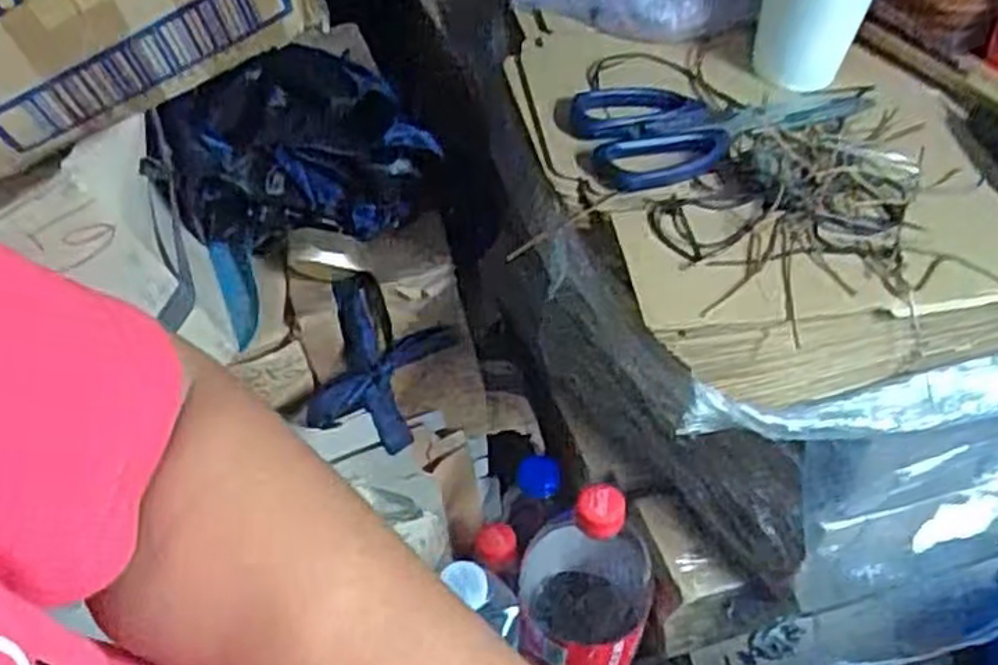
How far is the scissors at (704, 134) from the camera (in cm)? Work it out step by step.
Edge pixels: (557, 111), (858, 111)
Physical size across the view ≈ 16.8 cm
Apparent size = 858 - 557 = 301 px
Focal length ≈ 910 px
Distance from the camera = focal length × physical size / apparent size = 910 × 16.8 / 301 = 50.8 cm
